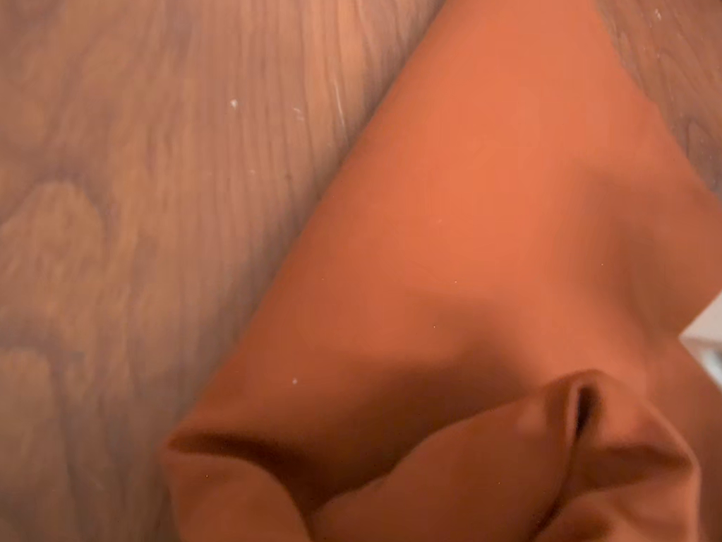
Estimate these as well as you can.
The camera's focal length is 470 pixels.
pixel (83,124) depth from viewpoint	4.5 inches.
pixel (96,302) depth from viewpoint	4.2 inches.
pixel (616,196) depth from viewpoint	6.8 inches.
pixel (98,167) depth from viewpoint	4.5 inches.
